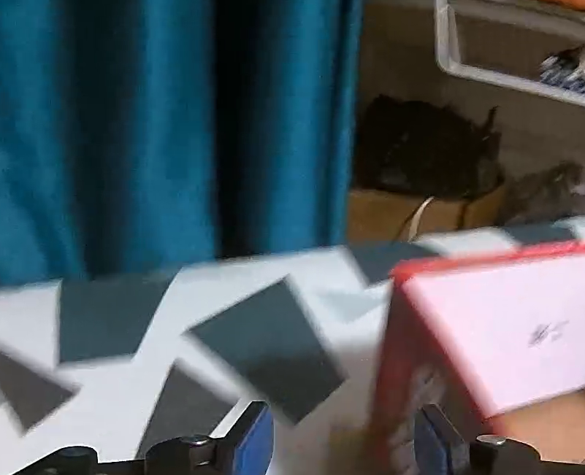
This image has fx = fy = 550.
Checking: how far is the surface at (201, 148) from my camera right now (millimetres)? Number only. 470
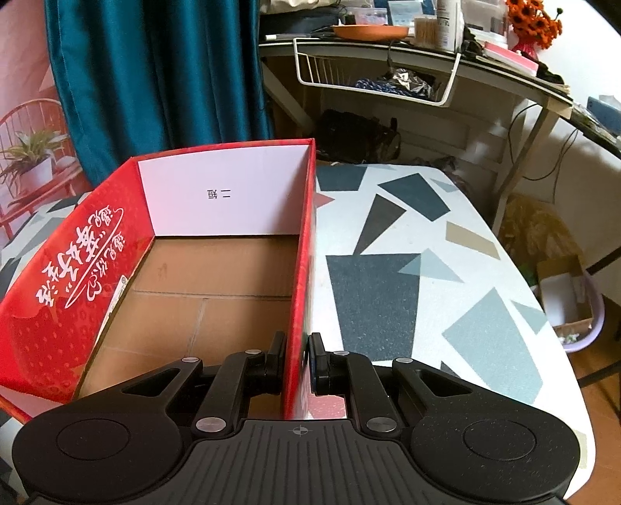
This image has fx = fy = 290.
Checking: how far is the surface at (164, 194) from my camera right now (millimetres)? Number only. 326
